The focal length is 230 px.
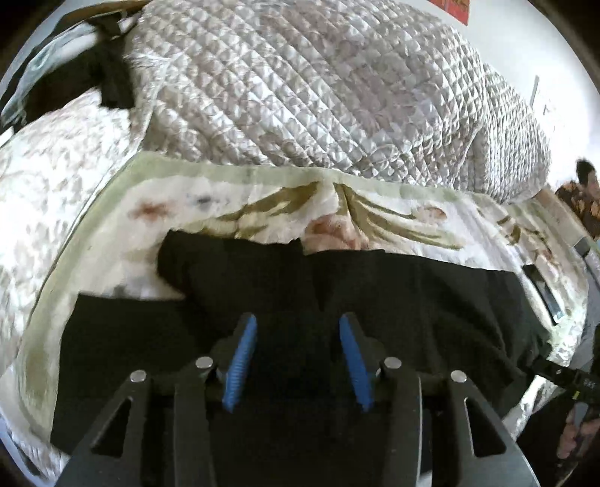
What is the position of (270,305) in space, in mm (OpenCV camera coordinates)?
(-20, 37, 178)

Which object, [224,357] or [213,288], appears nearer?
[224,357]

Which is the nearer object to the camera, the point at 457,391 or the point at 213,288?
the point at 457,391

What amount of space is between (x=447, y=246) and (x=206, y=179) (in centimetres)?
41.4

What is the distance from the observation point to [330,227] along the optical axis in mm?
289

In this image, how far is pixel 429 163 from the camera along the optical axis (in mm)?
493

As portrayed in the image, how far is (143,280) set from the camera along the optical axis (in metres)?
0.190

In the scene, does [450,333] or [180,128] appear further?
[180,128]

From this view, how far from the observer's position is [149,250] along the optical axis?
215mm

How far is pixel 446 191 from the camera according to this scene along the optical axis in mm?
466

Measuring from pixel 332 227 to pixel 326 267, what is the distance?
3.47 inches

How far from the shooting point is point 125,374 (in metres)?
0.123

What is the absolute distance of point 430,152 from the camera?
47.2 centimetres

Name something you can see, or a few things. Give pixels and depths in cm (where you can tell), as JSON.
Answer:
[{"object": "seated person", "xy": [581, 195]}, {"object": "floral blanket", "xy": [225, 202], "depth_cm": 30.8}, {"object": "black pants", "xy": [394, 300], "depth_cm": 19.9}, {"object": "heaped silver quilted bedspread", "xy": [319, 94], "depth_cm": 37.6}]

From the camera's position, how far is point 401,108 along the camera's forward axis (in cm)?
37.9

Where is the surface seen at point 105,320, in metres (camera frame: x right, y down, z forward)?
(-0.167, 0.055, 0.145)

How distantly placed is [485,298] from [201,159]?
20.96 inches

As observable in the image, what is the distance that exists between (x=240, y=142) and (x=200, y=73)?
0.173 m
